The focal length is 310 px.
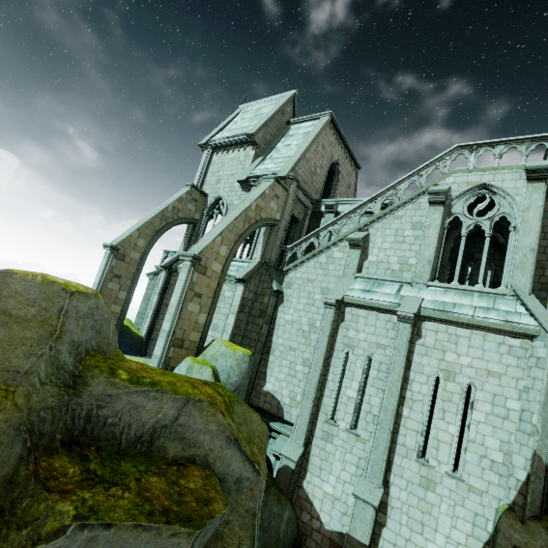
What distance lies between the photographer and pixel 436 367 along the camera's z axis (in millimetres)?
11182

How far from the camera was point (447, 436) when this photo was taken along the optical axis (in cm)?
1036

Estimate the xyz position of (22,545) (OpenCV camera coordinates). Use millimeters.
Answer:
(-2955, 3189, 3474)

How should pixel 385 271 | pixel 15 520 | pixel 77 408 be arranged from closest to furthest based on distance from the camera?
pixel 15 520, pixel 77 408, pixel 385 271

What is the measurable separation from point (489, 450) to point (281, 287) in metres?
10.8

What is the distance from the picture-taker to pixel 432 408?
701 inches

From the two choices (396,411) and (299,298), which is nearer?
(396,411)

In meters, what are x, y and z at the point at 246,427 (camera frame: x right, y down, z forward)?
(-0.67, 3.76, 7.42)

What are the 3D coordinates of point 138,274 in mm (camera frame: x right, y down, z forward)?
(-8191, 8, 18534)

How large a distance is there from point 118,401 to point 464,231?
539 inches

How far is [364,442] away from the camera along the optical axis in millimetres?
11616

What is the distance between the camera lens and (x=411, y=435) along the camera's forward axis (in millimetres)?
10914

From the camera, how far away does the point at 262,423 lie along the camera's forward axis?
320 inches

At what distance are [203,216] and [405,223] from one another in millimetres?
13169

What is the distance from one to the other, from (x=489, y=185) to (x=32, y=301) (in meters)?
15.7

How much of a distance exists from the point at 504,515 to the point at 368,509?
3.85 metres

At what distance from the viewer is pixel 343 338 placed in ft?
43.7

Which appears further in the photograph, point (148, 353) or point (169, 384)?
point (148, 353)

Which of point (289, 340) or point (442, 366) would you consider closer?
point (442, 366)

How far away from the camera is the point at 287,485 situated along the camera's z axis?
11.7m

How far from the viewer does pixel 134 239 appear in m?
18.2

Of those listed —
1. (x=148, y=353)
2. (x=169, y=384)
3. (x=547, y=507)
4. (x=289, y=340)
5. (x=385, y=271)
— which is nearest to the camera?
(x=169, y=384)

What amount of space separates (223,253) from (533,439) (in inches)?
502
